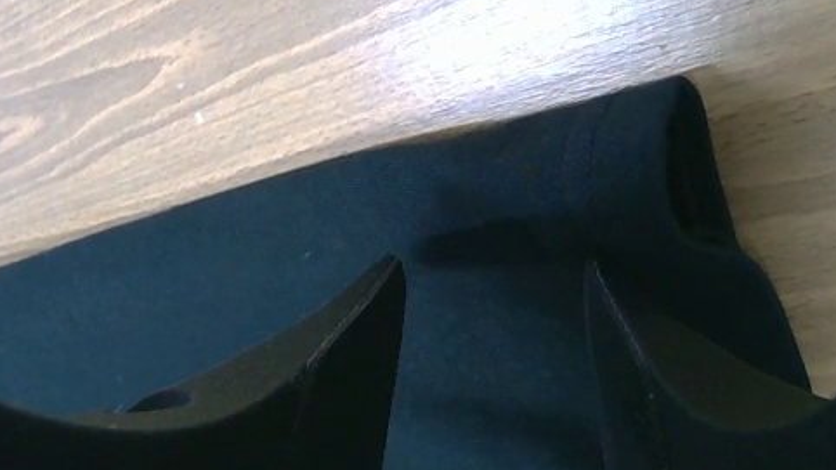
> Find the distance between the black cloth located at (496, 214) and the camera. A rough figure will do. Don't use digits.
Sixteen centimetres
